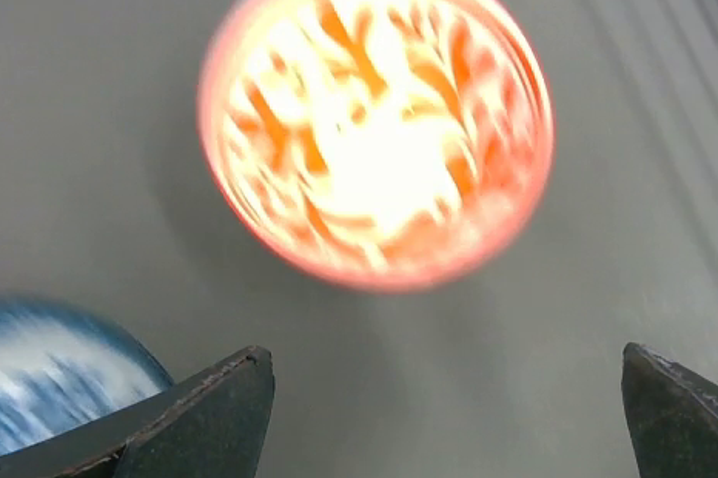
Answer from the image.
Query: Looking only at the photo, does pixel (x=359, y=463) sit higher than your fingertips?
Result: No.
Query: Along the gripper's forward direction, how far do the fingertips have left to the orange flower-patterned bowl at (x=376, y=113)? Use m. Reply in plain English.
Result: To be level with the orange flower-patterned bowl at (x=376, y=113), the gripper must still advance 0.126 meters.
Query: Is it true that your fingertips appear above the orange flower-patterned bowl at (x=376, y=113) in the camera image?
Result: No.
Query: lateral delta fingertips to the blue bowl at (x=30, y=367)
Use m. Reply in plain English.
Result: Compared with the fingertips, the blue bowl at (x=30, y=367) sits off to the side by 0.146 meters to the left.
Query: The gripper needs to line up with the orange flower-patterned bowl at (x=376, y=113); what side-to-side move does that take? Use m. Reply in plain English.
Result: Lining my fingers up with the orange flower-patterned bowl at (x=376, y=113) takes a sideways move of 0.028 meters to the left.
